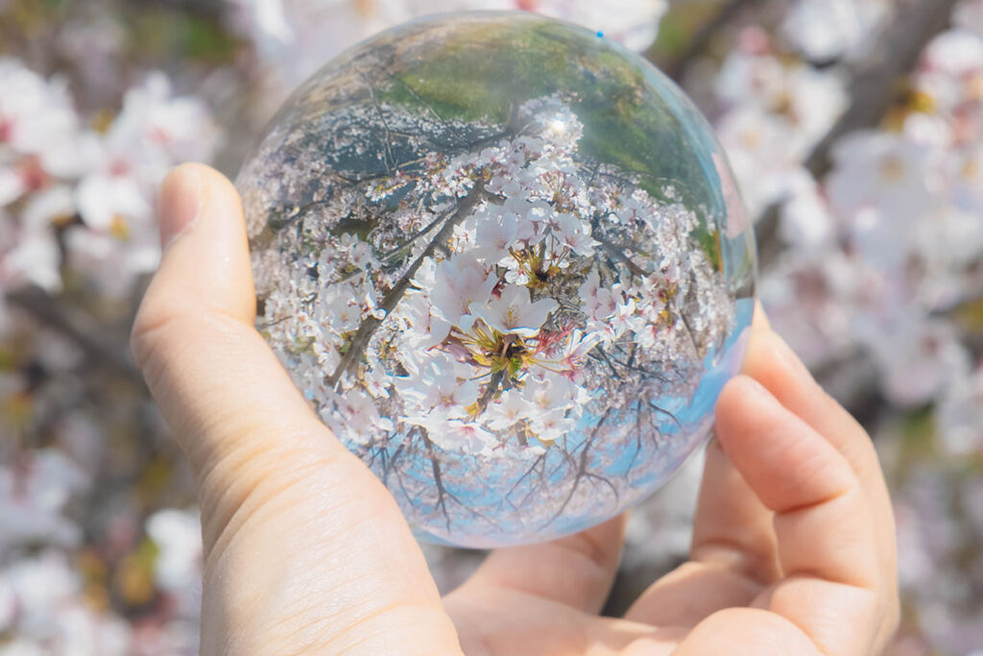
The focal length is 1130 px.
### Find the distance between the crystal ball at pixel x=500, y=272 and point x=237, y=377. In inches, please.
~1.7 inches

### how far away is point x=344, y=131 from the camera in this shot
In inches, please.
~6.9 inches

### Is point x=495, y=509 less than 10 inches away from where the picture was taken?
Yes

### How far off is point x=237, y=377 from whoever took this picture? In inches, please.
~6.8 inches

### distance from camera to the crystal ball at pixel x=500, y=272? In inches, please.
~6.3 inches

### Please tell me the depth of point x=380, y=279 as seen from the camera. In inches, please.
~6.4 inches

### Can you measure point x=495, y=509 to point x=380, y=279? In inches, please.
~1.6 inches

